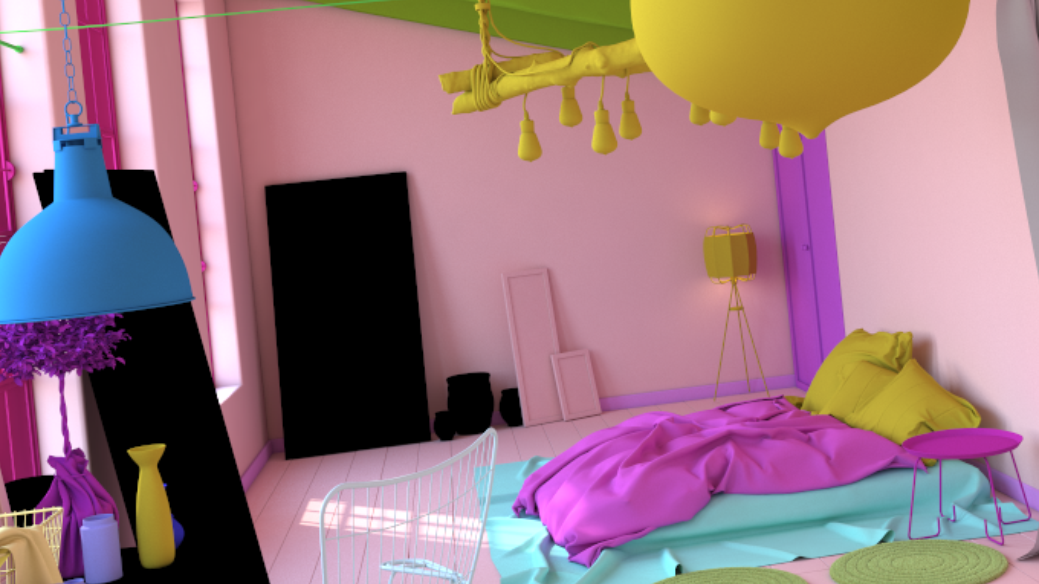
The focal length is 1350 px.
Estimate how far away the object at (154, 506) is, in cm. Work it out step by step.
Endpoints: (145, 444), (158, 568)
Real size ≈ 40.4 cm
Size in the image = √((158 − 145)² + (568 − 444)²) = 125 px
Distance = focal length × real size ÷ size in the image = 1350 × 40.4 ÷ 125 = 436.3 cm
